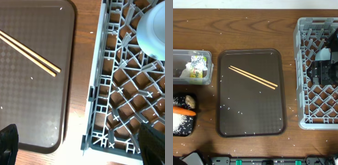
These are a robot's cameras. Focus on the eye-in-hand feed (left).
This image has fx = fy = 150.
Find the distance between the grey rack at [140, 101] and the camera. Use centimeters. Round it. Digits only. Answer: 36
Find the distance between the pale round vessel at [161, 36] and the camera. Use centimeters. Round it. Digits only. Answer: 27
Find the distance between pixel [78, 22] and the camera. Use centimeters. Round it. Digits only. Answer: 39
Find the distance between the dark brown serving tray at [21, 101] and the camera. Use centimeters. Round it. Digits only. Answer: 41
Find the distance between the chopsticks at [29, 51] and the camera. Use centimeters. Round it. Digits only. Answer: 41
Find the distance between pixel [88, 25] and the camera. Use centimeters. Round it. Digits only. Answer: 39
